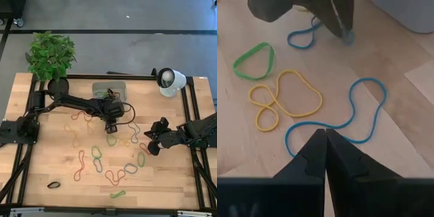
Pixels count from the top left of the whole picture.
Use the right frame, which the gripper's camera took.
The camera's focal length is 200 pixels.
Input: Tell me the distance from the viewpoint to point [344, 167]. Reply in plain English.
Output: The depth at point [344, 167] is 0.071 m.
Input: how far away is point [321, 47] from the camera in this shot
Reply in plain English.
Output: The range from the camera to point [321, 47] is 0.265 m.
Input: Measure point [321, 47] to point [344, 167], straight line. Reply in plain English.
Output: The distance of point [321, 47] from point [344, 167] is about 0.221 m.
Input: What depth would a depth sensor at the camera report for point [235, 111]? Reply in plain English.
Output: The depth at point [235, 111] is 0.220 m.
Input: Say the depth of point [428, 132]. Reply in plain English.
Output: The distance from the camera to point [428, 132] is 0.206 m.
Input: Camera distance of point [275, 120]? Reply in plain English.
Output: From where the picture was taken, point [275, 120] is about 0.214 m away.
